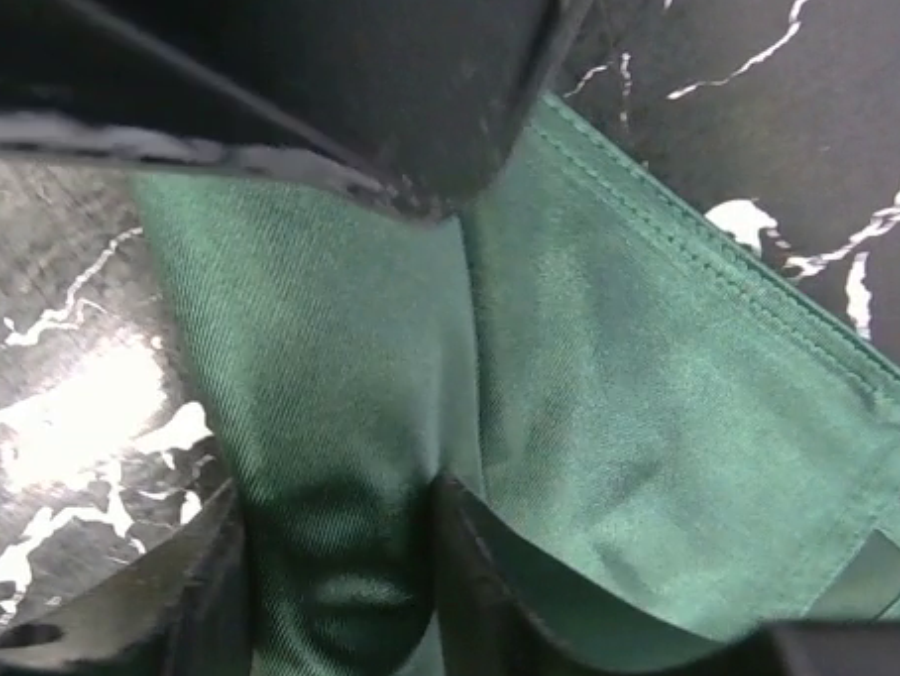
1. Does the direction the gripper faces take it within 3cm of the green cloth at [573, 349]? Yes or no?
No.
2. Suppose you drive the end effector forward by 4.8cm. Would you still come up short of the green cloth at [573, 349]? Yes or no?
No.
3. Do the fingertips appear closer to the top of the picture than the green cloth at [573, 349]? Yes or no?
No.
